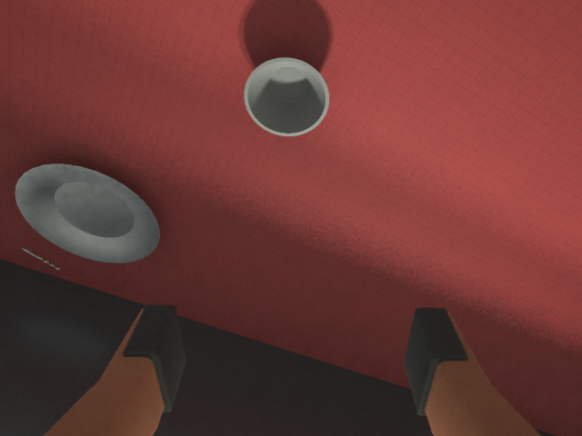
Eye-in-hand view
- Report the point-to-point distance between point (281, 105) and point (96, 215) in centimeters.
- approximately 32 centimeters
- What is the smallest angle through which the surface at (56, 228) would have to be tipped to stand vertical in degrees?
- approximately 67°
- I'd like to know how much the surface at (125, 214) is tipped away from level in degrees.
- approximately 0°
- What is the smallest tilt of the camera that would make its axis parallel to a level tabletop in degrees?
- approximately 45°
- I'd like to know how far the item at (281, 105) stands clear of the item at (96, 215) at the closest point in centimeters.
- approximately 20 centimeters
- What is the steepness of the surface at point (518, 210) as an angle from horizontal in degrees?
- approximately 0°
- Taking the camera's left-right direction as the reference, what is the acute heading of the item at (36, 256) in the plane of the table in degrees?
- approximately 54°
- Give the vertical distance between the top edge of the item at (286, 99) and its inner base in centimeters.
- approximately 3 centimeters
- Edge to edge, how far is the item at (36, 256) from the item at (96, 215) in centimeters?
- approximately 8 centimeters
